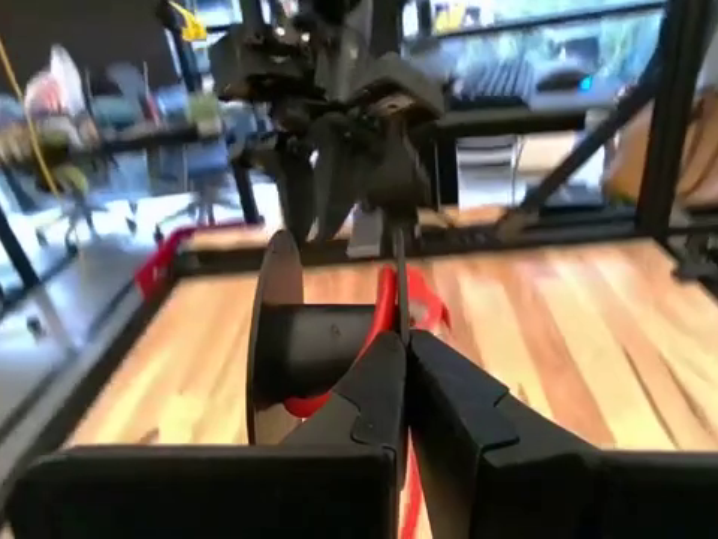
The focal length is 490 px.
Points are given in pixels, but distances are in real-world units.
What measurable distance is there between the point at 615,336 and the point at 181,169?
279.1 cm

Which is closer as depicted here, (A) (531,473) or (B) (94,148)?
(A) (531,473)

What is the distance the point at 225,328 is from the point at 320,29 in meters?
0.426

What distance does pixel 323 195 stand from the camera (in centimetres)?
32.1

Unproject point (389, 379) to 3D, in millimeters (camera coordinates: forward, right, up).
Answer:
(78, 5, -18)

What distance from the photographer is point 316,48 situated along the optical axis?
32.8cm

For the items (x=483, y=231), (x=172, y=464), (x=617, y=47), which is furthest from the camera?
(x=617, y=47)

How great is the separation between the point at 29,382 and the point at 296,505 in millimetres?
2485

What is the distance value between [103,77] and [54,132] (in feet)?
4.988

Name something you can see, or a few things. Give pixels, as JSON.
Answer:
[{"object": "red wire", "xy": [388, 307]}]

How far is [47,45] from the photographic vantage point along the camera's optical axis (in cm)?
316.2

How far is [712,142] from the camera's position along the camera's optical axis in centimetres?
121.3

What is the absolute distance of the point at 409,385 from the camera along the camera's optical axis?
0.089 metres

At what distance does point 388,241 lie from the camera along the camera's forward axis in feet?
2.530

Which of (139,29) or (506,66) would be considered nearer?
(506,66)

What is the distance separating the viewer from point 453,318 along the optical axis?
59.9 cm

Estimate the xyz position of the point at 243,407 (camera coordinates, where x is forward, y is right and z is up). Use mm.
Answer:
(513, -124, -148)

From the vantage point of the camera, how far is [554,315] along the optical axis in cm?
57.7
